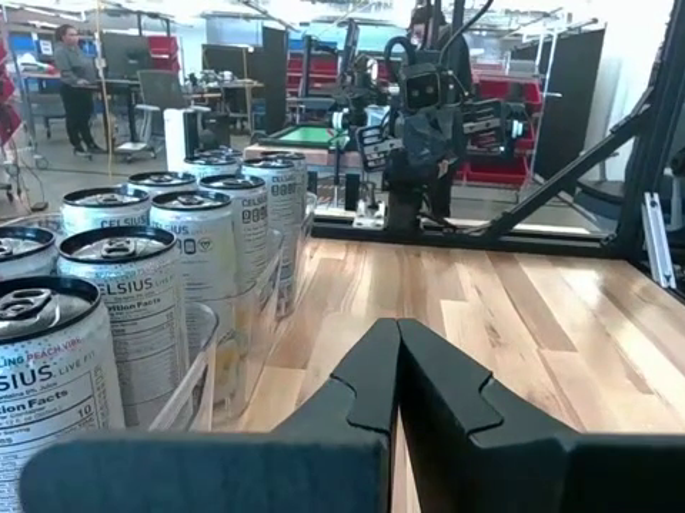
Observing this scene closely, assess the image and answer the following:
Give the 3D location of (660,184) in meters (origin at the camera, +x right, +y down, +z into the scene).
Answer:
(0.491, -0.111, 0.690)

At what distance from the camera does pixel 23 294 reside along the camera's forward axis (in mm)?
187

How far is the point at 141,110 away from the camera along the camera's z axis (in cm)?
382.4

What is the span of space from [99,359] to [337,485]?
17.2 cm

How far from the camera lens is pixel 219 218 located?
1.050ft

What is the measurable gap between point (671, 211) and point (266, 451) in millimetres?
879

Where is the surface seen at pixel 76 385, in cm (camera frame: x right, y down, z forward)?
(-9.6, 4.7, 16.9)

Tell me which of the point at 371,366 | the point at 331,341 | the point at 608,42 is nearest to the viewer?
the point at 371,366

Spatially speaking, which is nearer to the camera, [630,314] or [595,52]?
[630,314]

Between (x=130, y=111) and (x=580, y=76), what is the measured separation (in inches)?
137.23

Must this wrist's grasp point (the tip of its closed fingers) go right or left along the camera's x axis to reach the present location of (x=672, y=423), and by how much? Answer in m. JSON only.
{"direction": "right", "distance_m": 0.241}

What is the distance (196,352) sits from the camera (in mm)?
274

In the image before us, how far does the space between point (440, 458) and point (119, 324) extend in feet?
0.638

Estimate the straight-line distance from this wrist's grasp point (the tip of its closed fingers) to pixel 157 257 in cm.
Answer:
16.5

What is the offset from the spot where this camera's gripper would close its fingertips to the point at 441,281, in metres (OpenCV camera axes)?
(0.112, 0.012, 0.475)

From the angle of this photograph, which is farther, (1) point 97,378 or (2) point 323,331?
(2) point 323,331

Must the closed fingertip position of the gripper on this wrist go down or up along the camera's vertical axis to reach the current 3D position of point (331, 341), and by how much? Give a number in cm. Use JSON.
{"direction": "down", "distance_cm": 6.1}

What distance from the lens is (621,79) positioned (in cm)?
298.2

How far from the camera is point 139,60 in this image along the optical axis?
367.4 cm

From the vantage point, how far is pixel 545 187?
2.271ft

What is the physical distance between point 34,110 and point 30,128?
8.29 inches

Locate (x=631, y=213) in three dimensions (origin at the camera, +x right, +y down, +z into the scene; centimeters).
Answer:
(45.3, -6.8, 70.2)

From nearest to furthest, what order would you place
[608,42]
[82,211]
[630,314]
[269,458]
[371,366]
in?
[269,458]
[371,366]
[82,211]
[630,314]
[608,42]

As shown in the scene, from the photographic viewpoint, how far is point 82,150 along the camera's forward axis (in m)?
3.938

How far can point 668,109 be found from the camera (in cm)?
63.8

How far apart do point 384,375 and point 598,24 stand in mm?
3894

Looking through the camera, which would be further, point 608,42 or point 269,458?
point 608,42
